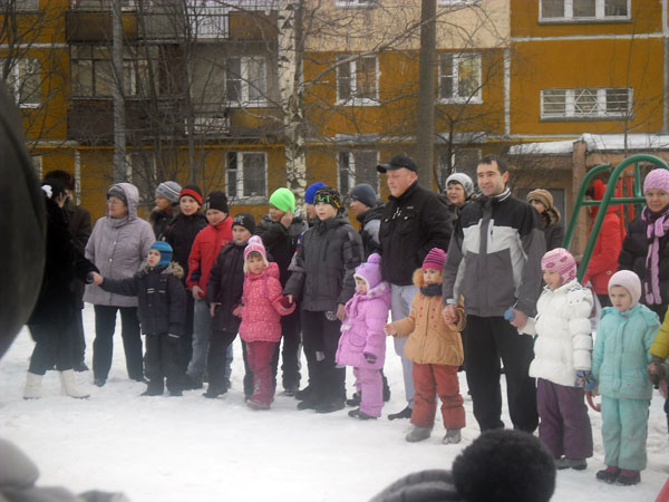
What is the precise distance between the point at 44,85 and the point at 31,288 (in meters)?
12.3

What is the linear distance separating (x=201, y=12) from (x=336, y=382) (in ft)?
37.6

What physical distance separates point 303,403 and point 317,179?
16.8 meters

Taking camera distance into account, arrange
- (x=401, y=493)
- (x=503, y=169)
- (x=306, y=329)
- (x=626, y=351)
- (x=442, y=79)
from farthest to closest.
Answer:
(x=442, y=79) → (x=306, y=329) → (x=503, y=169) → (x=626, y=351) → (x=401, y=493)

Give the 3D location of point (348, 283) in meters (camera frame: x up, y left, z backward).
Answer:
(-0.25, -0.11, -6.61)

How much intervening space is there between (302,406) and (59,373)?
1940mm

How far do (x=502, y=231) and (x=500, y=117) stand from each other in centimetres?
1981

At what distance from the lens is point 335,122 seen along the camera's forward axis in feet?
78.5

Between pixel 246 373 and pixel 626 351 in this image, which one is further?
pixel 246 373

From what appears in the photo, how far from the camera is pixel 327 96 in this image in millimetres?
22344

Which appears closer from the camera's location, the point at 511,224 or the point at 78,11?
the point at 511,224

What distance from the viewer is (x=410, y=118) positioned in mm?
21703

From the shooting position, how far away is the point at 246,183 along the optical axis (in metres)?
24.8

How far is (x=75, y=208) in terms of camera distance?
809 cm

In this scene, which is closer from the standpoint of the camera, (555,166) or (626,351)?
(626,351)

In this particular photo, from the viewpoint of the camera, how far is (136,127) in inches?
709

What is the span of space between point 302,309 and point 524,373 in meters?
2.19

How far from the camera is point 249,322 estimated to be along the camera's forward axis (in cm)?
691

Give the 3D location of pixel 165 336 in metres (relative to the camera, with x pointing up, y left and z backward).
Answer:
(-0.71, 1.41, -7.16)

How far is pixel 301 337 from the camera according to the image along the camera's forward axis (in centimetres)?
754

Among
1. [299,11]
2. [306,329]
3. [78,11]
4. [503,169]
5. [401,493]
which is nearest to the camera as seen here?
[401,493]

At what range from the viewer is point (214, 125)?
18.7m

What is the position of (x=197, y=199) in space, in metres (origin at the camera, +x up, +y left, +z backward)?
(0.48, 1.26, -7.91)
